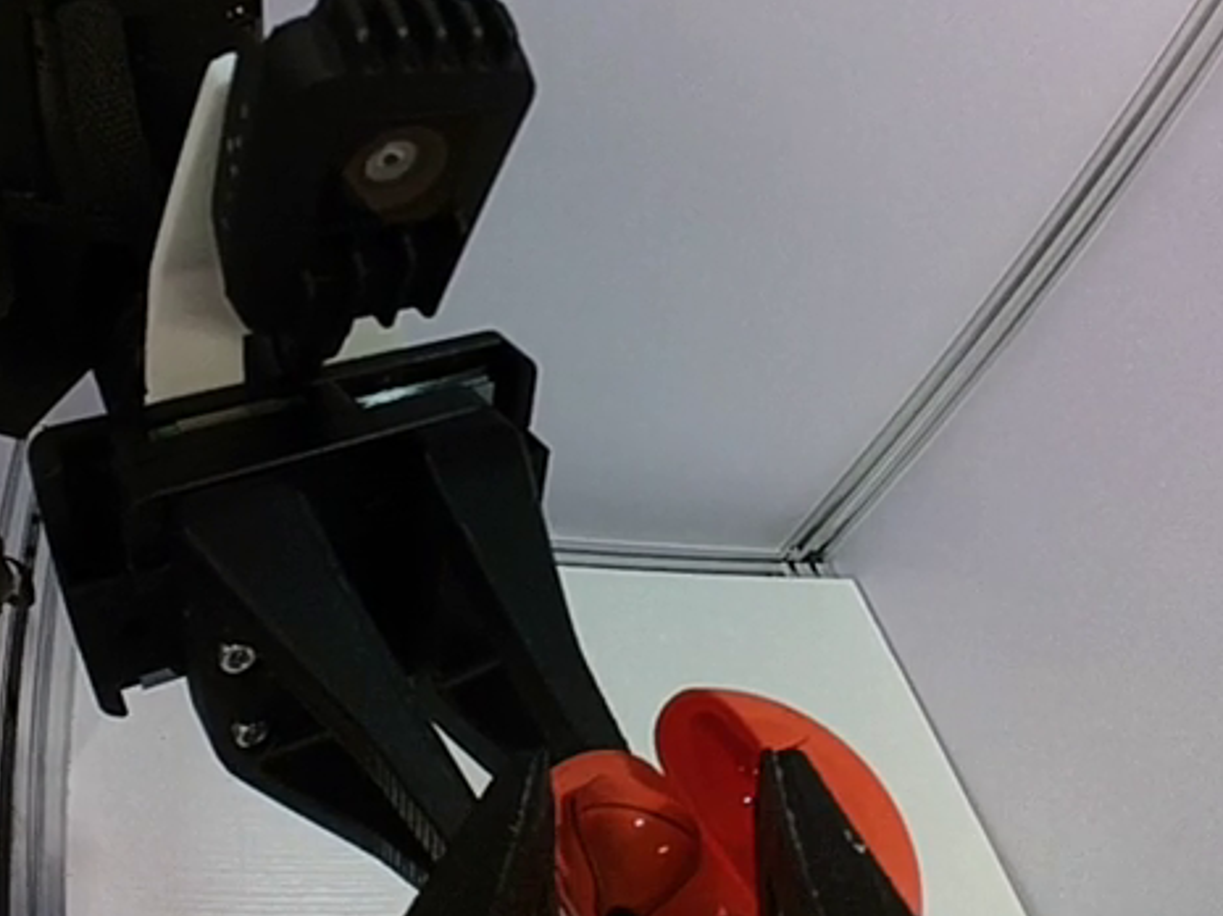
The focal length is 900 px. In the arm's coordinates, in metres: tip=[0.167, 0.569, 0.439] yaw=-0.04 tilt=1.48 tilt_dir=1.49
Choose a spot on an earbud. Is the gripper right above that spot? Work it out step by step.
Earbud: pixel (627, 867)
Going straight down, the gripper lands at: (621, 820)
Offset right in the image ≈ 0.002 m
Offset up in the image ≈ -0.005 m
Image right, in the arm's axes = (cos(yaw), sin(yaw)) = (cos(-0.04), sin(-0.04)) = (0.999, -0.040)
Image up, in the arm's axes = (-sin(yaw), cos(yaw)) = (0.040, 0.999)
Move = offset right * image right + offset up * image up = 0.002 * (0.999, -0.040) + (-0.005) * (0.040, 0.999) = (0.002, -0.005) m
New position = tip + move = (0.167, 0.569) + (0.002, -0.005) = (0.169, 0.564) m
Distance to move = sqrt(0.002^2 + (-0.005)^2) = 0.005 m
Lined up (within 0.02 m)? 0.005 < 0.02, so yes
